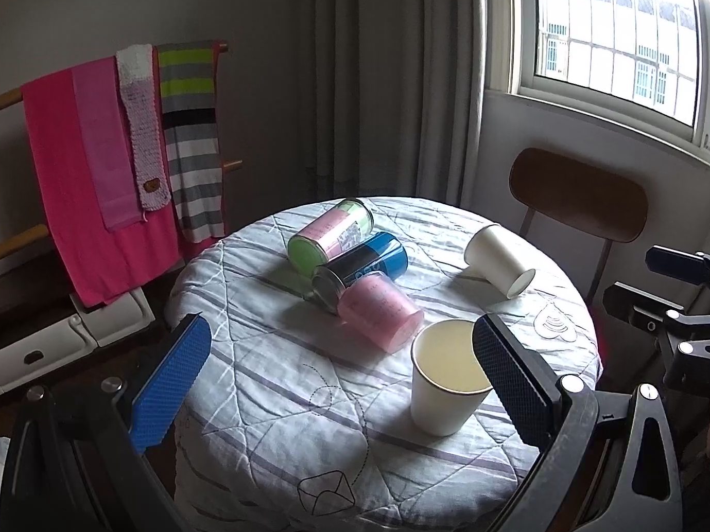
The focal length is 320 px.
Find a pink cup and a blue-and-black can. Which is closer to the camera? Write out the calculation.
Pink cup: pixel (373, 305), depth ≈ 29.7 cm
Blue-and-black can: pixel (382, 251), depth ≈ 36.9 cm
Depths: 29.7 < 36.9
Closer to the camera: pink cup
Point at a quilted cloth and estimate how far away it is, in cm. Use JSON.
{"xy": [296, 430], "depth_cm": 22.2}
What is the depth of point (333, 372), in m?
0.281
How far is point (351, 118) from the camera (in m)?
1.233
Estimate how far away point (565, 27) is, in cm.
71.7
